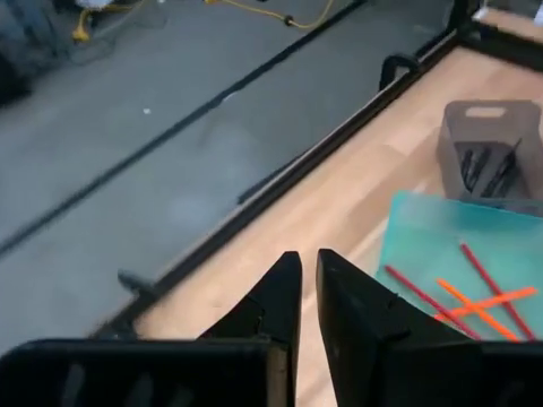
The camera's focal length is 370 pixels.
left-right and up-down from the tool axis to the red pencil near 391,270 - right 16.4 centimetres, down 20.1 centimetres
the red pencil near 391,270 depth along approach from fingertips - 35.1 centimetres
